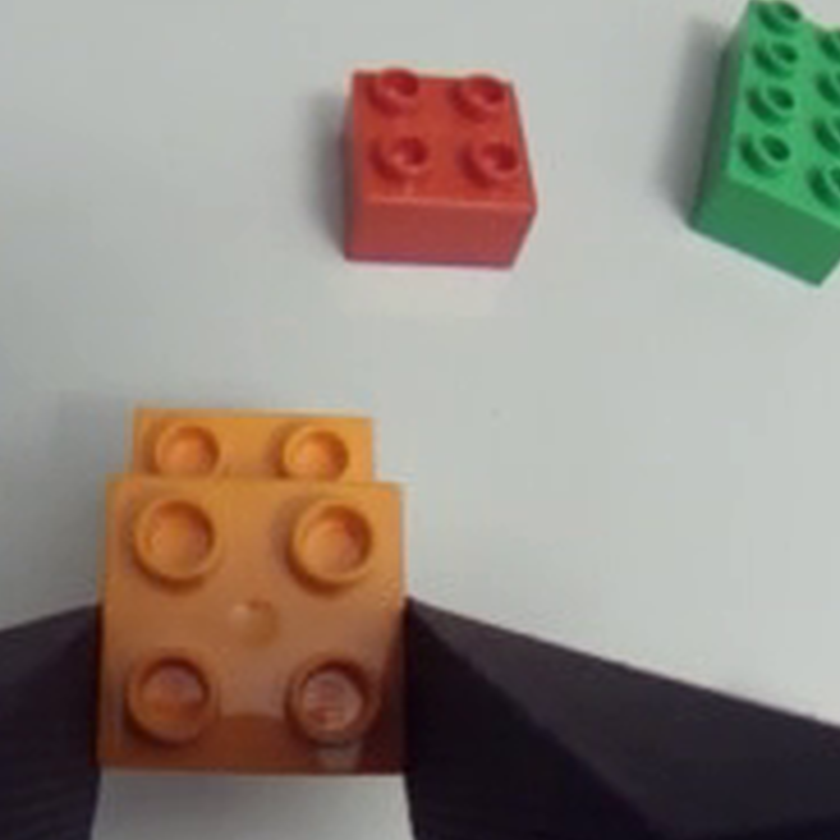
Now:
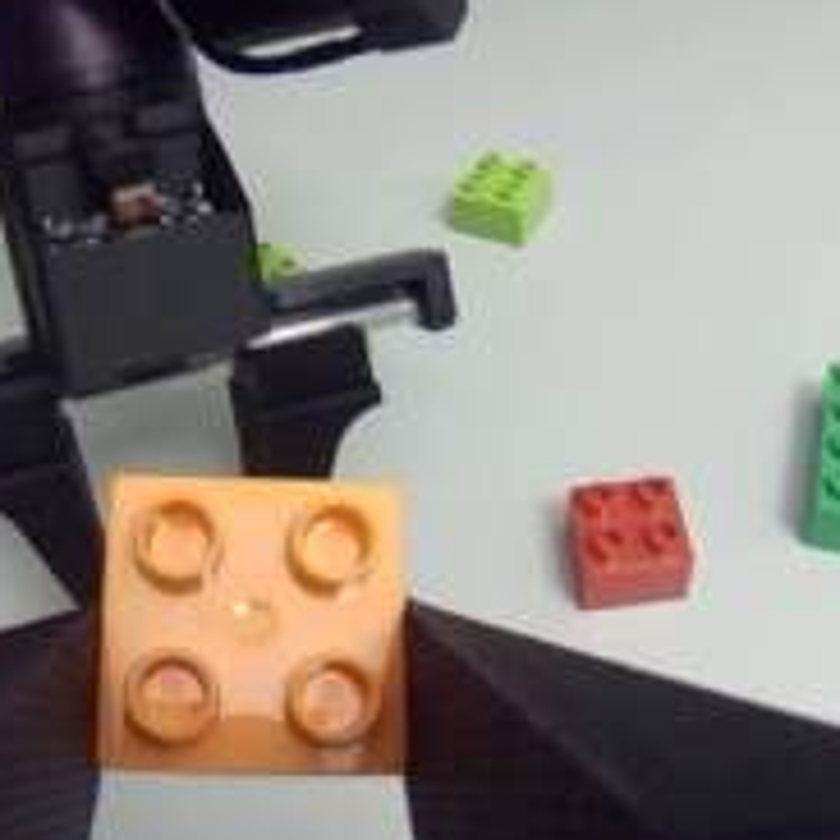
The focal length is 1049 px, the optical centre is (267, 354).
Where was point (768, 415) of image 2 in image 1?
[655, 46]
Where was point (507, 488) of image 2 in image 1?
[272, 83]
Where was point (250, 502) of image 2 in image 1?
moved
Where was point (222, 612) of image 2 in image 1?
moved
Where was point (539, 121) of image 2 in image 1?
out of view
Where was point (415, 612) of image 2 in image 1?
on the gripper
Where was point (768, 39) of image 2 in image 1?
out of view
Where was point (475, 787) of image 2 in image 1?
on the gripper
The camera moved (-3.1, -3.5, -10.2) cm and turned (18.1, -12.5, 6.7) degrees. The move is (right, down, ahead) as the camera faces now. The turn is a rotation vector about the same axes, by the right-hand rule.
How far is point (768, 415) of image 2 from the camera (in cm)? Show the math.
Same point in image 1: (655, 46)
Lens distortion: too large to triangulate
Estimated depth ≈ 31.9 cm
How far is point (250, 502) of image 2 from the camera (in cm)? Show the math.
Same point in image 1: it moved, so can't triangulate
Estimated depth ≈ 11.3 cm
